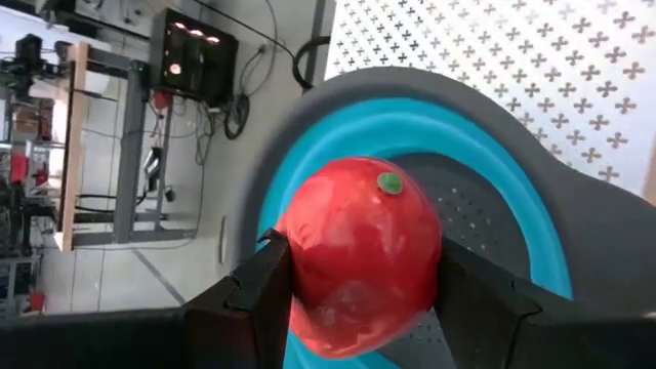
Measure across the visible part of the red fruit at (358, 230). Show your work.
True size ≈ 5.4 cm
Opposite edges: (349, 158), (375, 348)
Size in pixels = √((375 − 349)² + (348 − 158)²) = 192 px
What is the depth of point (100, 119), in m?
2.583
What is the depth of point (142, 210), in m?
2.762
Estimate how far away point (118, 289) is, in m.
3.943
